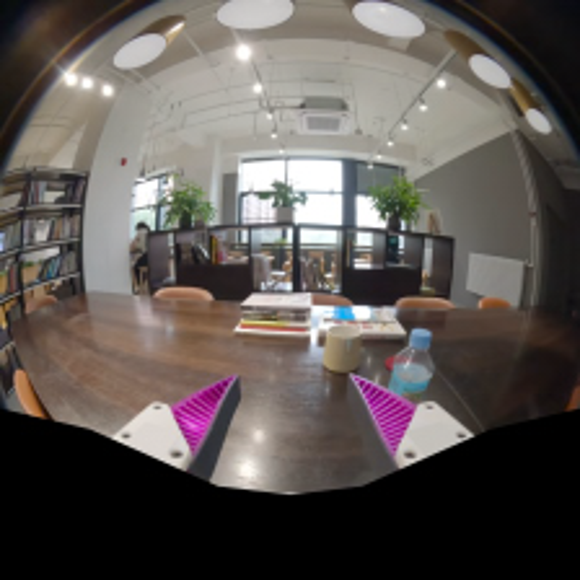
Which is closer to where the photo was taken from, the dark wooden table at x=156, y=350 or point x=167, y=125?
The dark wooden table at x=156, y=350.

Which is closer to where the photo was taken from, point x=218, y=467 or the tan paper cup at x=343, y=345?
Point x=218, y=467.

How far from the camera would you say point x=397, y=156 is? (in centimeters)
492.9 cm.

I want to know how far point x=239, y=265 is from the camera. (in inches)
73.5 in.

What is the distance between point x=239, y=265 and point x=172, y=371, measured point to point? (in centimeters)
147.6 cm.

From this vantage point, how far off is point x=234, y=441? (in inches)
11.0 in.

